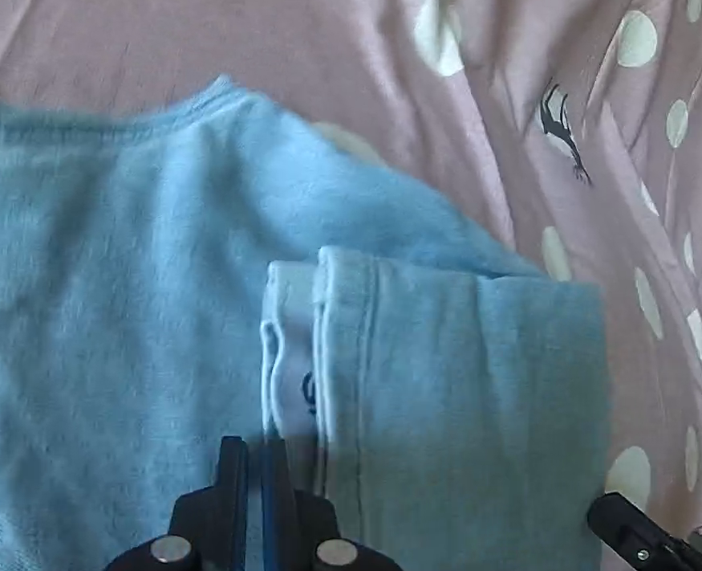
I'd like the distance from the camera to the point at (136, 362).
11.3 cm

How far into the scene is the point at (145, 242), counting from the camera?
12.3 cm

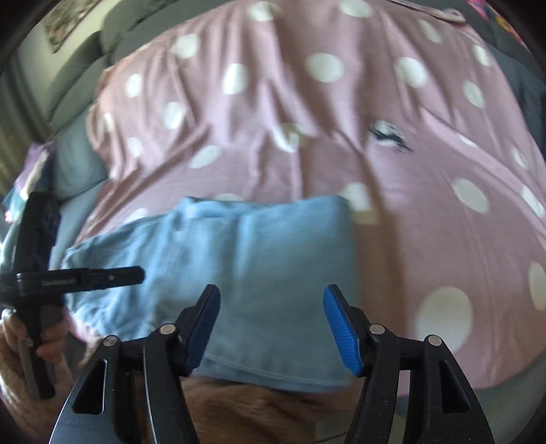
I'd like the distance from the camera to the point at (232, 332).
16.2 cm

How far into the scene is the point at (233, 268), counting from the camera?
19.9 cm

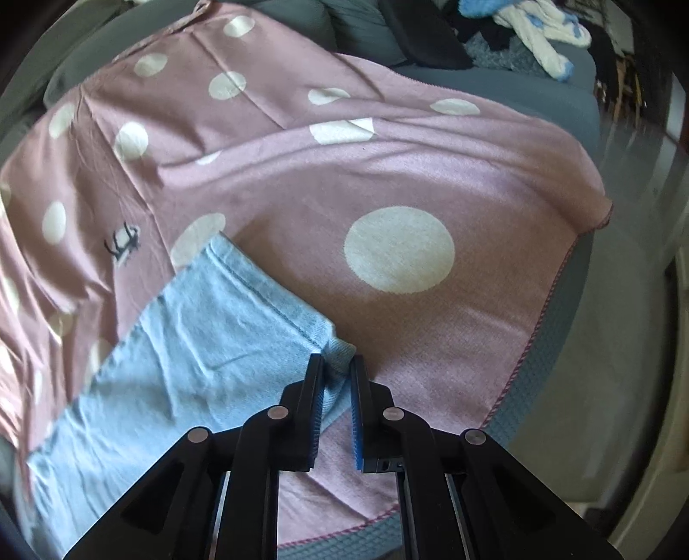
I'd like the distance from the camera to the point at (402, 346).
13.3 cm

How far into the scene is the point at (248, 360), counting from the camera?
14.1 cm

